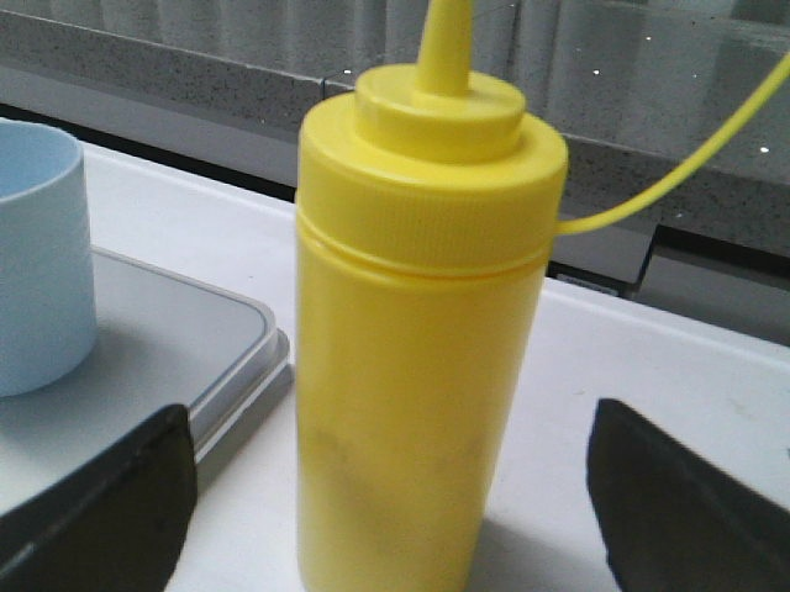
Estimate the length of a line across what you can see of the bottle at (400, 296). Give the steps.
Real size ≈ 5.5 cm
Edges: (298, 296), (537, 296)
Size in the image = 537 − 298 = 239 px
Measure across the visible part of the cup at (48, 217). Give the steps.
Real size ≈ 9.7 cm
Edges: (48, 127), (48, 384)
Size in the image = 384 − 127 = 257 px
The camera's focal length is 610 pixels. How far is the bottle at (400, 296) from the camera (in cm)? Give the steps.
Distance from the camera = focal length × real size / size in the image = 610 × 5.5 / 239 = 14.0 cm
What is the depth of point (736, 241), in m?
0.333
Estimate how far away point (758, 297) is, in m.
0.359
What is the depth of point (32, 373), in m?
0.224
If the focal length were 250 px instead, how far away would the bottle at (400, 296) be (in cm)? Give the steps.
Distance from the camera = focal length × real size / size in the image = 250 × 5.5 / 239 = 5.8 cm
